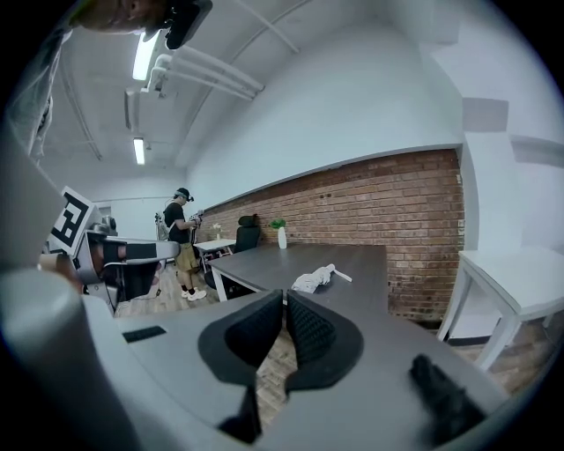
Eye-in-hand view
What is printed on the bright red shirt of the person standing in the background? The person standing in the background is wearing a black shirt, not a red one.
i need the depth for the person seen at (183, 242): ~1.530 m
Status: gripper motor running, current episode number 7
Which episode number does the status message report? The status message reports episode number 7.
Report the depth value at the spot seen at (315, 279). ~0.476 m
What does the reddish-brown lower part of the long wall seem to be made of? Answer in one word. Brick
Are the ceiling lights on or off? The ceiling lights are on.
